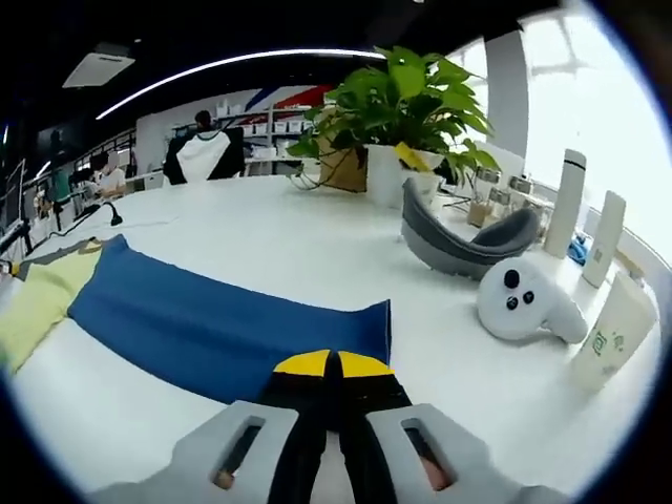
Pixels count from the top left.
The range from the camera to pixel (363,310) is 156 mm.
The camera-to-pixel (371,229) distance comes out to 324 mm.
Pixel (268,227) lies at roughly 317 mm from the camera.
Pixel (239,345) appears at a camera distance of 121 mm.
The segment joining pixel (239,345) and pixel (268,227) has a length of 220 mm.
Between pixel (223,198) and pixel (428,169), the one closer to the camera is pixel (428,169).
